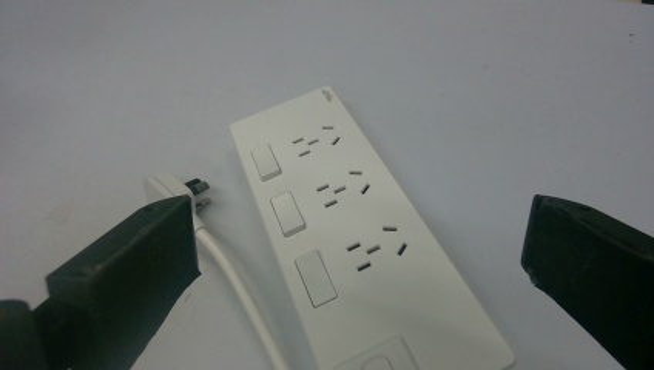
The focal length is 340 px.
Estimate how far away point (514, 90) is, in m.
0.270
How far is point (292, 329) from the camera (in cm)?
19.1
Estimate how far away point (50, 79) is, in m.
0.359
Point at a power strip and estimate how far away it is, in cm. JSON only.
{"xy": [391, 312], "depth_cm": 16.7}
